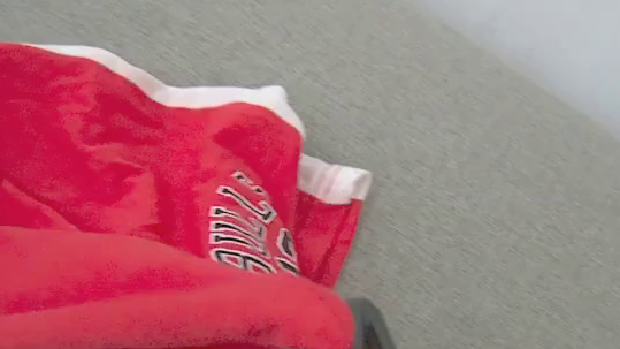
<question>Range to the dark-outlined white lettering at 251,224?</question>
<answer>About 22.3 centimeters.</answer>
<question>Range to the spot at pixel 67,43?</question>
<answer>About 30.0 centimeters.</answer>
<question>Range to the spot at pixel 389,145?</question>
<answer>About 31.3 centimeters.</answer>
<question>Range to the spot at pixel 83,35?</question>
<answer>About 30.5 centimeters.</answer>
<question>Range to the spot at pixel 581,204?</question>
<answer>About 32.6 centimeters.</answer>
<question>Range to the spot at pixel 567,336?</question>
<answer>About 27.6 centimeters.</answer>
